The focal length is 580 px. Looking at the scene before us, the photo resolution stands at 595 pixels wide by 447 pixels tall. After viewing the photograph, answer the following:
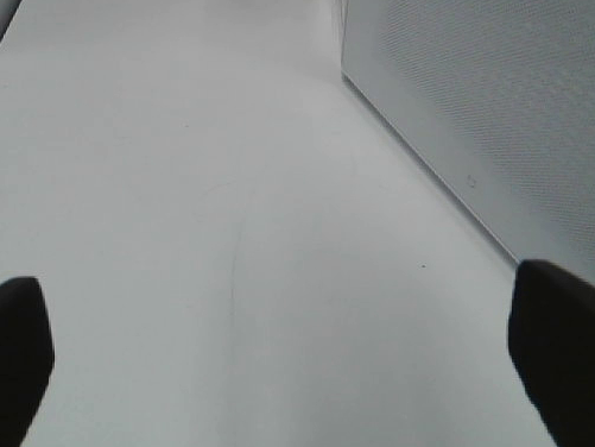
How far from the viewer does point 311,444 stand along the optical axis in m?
0.352

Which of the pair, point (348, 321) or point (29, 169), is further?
point (29, 169)

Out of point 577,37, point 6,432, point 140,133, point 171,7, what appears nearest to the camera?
point 6,432

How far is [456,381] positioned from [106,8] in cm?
49.7

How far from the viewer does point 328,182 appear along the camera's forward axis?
469mm

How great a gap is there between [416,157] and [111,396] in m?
0.293

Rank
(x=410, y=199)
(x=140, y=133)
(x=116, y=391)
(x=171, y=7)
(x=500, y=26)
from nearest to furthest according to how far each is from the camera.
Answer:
(x=500, y=26), (x=116, y=391), (x=410, y=199), (x=140, y=133), (x=171, y=7)

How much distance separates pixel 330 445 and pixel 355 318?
0.083 metres

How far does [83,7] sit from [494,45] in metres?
0.445

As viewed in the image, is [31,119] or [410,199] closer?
[410,199]

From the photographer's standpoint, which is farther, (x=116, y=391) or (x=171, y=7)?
(x=171, y=7)

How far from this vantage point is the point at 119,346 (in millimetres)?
385

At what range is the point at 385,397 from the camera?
1.212 ft

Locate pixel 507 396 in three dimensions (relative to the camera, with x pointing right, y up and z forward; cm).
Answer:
(12.8, -10.5, 37.2)

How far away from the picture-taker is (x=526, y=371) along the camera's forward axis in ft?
0.394

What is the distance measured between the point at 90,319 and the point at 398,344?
20.5cm

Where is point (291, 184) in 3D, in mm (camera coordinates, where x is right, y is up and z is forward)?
(-5, 31, 467)

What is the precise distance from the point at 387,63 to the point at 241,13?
8.31 inches

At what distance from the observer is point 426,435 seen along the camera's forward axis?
1.172 feet

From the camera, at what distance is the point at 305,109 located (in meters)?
0.517

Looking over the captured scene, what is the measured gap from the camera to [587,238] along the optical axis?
1.125ft

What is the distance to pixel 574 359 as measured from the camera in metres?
0.104

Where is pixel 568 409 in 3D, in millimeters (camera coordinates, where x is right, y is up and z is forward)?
(47, -32, 107)
